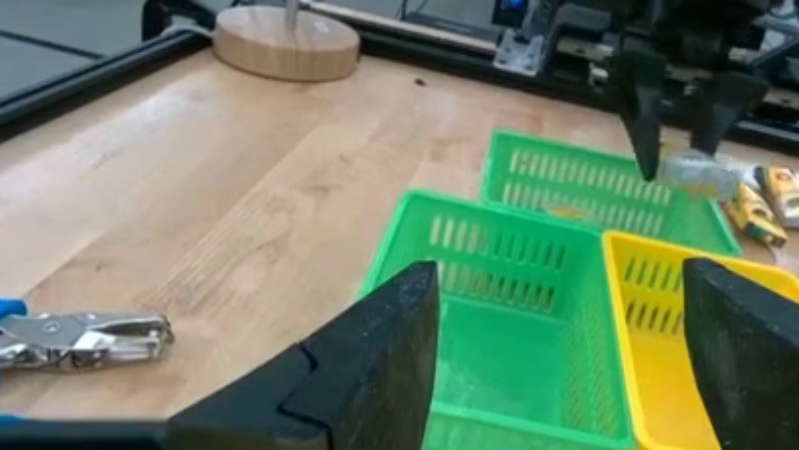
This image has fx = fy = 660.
Keeping the pliers at column 79, row 342 still, would the gripper need to go left to be in line with it? (Y/N)
Y.
State whether the small green tray at column 559, row 180 appears to the left or right of the gripper in the photo.
Right.
Along the camera's depth axis, is the pliers at column 79, row 342 closer or farther than the small green tray at column 559, row 180?
Closer.
